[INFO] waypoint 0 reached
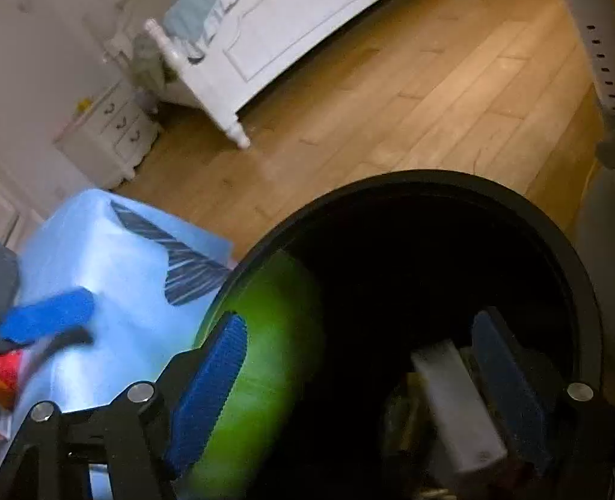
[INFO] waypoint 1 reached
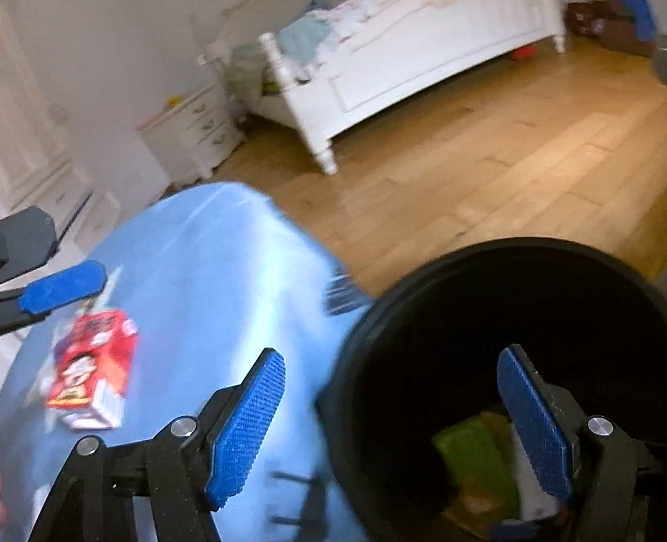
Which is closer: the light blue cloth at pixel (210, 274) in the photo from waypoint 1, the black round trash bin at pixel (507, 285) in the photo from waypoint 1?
the light blue cloth
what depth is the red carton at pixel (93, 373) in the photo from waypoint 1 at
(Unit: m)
0.197 metres
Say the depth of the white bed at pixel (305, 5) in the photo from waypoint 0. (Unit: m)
1.465 metres
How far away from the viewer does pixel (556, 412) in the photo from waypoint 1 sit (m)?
0.068 metres
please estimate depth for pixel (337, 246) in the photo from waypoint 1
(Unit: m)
1.222 metres
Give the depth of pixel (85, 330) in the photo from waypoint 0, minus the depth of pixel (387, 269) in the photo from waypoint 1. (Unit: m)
-0.835 metres
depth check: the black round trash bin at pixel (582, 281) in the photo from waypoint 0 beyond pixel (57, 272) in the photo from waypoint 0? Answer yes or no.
no
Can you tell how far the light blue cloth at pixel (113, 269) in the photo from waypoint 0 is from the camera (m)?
0.232 metres
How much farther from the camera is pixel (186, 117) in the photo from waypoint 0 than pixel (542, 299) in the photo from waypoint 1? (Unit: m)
2.247 metres
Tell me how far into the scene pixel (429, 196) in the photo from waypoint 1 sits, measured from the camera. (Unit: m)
1.187 metres
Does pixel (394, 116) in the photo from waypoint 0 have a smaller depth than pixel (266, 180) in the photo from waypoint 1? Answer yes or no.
yes
